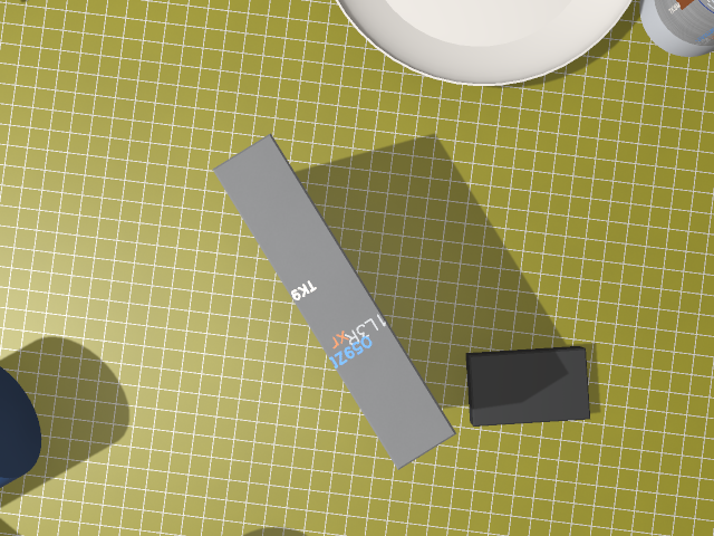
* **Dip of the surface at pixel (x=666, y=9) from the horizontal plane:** 90°
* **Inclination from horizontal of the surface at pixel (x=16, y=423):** 90°
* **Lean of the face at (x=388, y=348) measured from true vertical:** 90°
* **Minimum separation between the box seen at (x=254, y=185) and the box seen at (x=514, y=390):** 0.8 inches
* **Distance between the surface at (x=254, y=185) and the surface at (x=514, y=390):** 6.5 inches
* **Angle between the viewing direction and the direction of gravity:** 1°
